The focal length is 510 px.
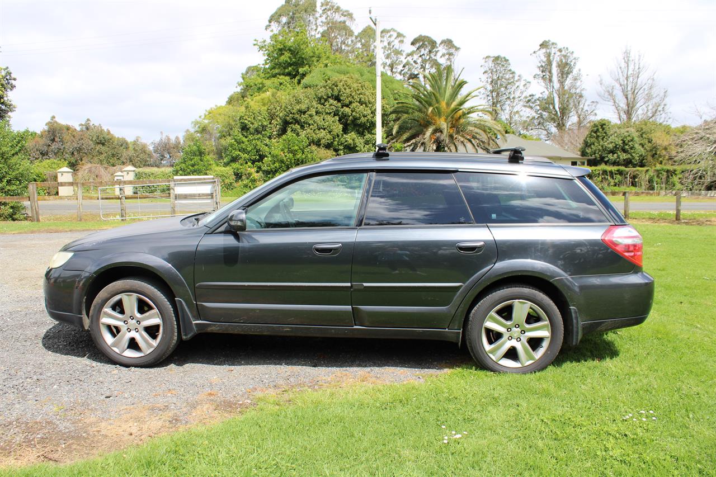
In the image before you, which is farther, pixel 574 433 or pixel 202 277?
pixel 202 277

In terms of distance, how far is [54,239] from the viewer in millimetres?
12367

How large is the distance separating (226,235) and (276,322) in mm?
837

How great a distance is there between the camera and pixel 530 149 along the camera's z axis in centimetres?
4956

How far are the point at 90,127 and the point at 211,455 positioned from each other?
75911mm

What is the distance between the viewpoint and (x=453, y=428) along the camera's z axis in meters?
3.20

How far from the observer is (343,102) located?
119 ft

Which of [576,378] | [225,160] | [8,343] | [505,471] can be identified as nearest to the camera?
[505,471]

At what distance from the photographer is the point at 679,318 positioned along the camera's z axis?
5.39m

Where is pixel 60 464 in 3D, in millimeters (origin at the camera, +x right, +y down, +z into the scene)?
(-1665, 1266, 2852)

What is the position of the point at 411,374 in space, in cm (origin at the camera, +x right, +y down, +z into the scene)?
(44, 112, 420)

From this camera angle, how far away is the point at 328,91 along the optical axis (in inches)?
1422

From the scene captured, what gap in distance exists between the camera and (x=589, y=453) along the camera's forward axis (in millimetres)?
2928

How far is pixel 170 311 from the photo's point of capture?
4.23 meters

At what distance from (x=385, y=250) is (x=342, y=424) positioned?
1.39m

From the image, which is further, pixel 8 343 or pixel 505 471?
pixel 8 343

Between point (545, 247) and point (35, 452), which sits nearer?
point (35, 452)

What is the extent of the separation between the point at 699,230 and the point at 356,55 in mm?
53370

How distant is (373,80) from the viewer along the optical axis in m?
41.6

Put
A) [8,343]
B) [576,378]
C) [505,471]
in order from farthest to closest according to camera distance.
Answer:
[8,343] > [576,378] > [505,471]

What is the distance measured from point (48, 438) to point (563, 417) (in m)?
3.24

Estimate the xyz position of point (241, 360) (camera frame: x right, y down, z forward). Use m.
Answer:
(-1.02, 1.08, 4.48)

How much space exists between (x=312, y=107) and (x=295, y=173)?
3280 centimetres
